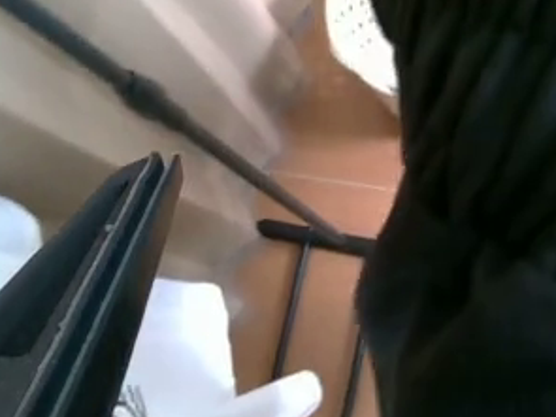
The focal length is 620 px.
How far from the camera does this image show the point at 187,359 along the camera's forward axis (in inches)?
34.01

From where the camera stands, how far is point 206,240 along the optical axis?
121.1cm

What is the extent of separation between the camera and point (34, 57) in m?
0.705

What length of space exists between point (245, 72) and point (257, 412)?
67.4 centimetres

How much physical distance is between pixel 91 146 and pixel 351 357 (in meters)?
0.681

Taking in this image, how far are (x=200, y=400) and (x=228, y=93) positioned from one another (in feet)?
1.856

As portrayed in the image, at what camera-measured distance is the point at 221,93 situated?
114.0 cm

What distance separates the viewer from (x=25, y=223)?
72.4 cm

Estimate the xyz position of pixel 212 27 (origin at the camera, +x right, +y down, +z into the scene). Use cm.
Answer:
(-10.8, -30.5, 105.7)

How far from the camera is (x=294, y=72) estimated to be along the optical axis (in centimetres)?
142.4

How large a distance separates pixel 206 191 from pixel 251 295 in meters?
0.310

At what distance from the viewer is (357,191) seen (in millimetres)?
1341

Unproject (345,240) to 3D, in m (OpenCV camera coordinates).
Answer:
(0.143, 0.066, 1.293)

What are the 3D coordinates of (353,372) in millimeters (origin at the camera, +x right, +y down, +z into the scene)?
(150, 323, 1223)

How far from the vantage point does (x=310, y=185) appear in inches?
54.57

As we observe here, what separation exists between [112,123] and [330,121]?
656 mm

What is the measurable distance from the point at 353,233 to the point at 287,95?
355mm

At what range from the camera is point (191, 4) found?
3.225 feet
